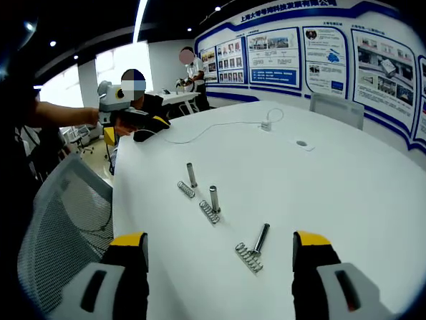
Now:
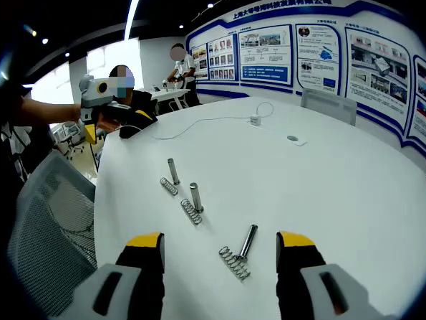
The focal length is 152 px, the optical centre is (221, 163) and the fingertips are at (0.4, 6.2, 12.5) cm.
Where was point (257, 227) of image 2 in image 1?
[269, 226]
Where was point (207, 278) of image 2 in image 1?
[224, 271]
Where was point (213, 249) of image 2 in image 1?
[230, 245]
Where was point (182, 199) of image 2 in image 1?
[201, 201]
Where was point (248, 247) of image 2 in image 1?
[261, 243]
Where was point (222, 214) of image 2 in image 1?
[238, 214]
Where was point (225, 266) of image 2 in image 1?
[240, 260]
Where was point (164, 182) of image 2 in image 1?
[181, 185]
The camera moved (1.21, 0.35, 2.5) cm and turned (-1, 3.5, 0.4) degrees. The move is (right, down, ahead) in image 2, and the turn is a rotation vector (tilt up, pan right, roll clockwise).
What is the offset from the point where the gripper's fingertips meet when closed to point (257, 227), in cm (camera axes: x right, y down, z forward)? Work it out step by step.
Same point in image 1: (269, 226)
Lens distortion: small
Without the rotation = (269, 226) rotated by (1, -3.5, -0.4) degrees = (259, 222)
Parallax in y = 222 - 227 = -5 px, too small to triangulate
Depth ≈ 20.5 cm
Right of the camera ≈ 5.3 cm
Down from the camera ≈ 9.5 cm
From the fingertips = (right, down, depth) - fingertips = (5.3, 9.5, 20.5) - (0.4, 6.2, 12.5) = (4.9, 3.3, 8.0) cm
Would closing now pinch that exact spot? no
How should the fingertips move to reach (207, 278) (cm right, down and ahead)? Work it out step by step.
Same point in image 1: (224, 271)
Lens distortion: too large to triangulate
Depth ≈ 14.9 cm
Right of the camera ≈ -1.6 cm
Down from the camera ≈ 14.3 cm
From the fingertips = (right, down, depth) - fingertips = (-1.6, 14.3, 14.9) - (0.4, 6.2, 12.5) = (-2.0, 8.1, 2.4) cm
Would closing now pinch that exact spot? no
